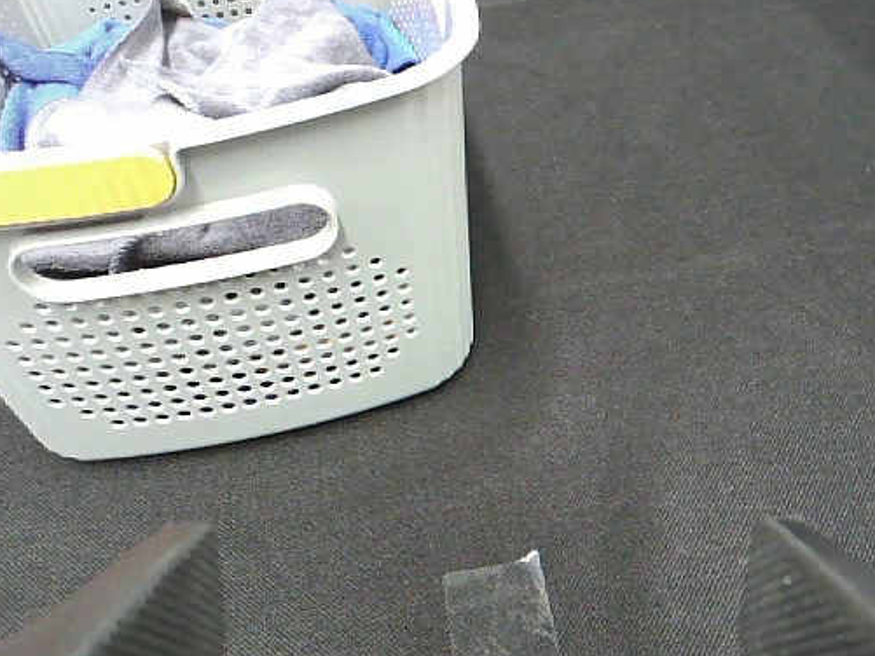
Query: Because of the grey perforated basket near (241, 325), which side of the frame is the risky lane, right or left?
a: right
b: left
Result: b: left
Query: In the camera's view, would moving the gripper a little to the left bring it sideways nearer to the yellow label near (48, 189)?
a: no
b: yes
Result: b: yes
